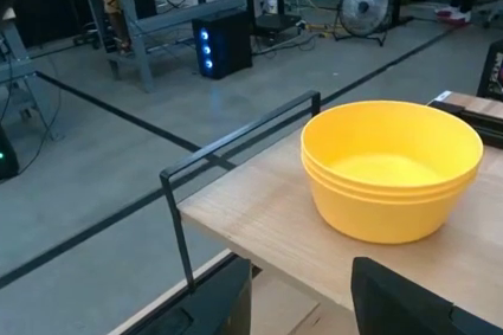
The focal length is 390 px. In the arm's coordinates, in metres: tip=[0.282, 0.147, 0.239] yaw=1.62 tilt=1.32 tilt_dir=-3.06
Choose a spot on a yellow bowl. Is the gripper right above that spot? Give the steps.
Yellow bowl: at (392, 153)
Spot straight below the gripper: below the picture
Offset right in the picture ≈ 0.082 m
Offset up in the picture ≈ 0.205 m
Picture right, in the arm's axes = (cos(yaw), sin(yaw)) = (cos(1.62), sin(1.62)) = (-0.049, 0.999)
Picture up, in the arm's axes = (-sin(yaw), cos(yaw)) = (-0.999, -0.049)
Move = offset right × picture right + offset up × picture up = 0.082 × (-0.049, 0.999) + 0.205 × (-0.999, -0.049) = (-0.209, 0.072) m
New position = tip + move = (0.282, 0.147) + (-0.209, 0.072) = (0.073, 0.219) m
Length of the move = √((-0.209)² + 0.072²) = 0.221 m
Lined up (within 0.02 m)? 0.221 ≥ 0.02, so no
